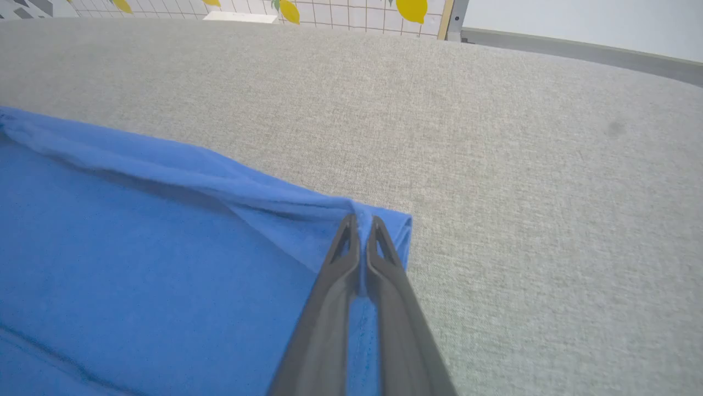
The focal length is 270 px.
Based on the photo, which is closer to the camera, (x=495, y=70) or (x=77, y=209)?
(x=77, y=209)

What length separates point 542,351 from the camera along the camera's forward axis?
0.389 ft

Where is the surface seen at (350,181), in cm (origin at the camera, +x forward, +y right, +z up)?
(16.3, 0.0, 1.0)

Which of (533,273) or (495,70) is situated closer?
(533,273)

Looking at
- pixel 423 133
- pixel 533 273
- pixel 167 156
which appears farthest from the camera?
pixel 423 133

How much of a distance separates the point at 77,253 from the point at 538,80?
0.34m

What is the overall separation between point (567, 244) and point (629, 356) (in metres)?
0.06

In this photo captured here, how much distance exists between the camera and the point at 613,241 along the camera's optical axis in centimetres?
14.3

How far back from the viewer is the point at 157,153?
16.3cm

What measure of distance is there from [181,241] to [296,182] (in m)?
0.07

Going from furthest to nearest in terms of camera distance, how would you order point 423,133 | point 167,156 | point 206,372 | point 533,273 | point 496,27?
point 496,27, point 423,133, point 167,156, point 533,273, point 206,372

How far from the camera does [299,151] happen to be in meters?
0.17

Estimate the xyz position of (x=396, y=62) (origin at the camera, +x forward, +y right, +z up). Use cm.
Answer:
(23.1, 4.0, 11.7)

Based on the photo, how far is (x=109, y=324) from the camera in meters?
0.12

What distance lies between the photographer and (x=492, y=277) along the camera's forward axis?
13.6cm

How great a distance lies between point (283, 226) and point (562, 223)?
156 mm

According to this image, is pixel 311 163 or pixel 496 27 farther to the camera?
pixel 496 27

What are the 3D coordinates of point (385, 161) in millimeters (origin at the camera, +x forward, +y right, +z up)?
(172, 23, 23)

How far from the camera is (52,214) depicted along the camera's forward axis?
0.15 meters

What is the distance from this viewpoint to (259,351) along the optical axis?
119 millimetres

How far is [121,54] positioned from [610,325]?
0.41 m

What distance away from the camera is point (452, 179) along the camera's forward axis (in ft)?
0.55

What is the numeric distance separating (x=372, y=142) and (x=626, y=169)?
0.546 feet
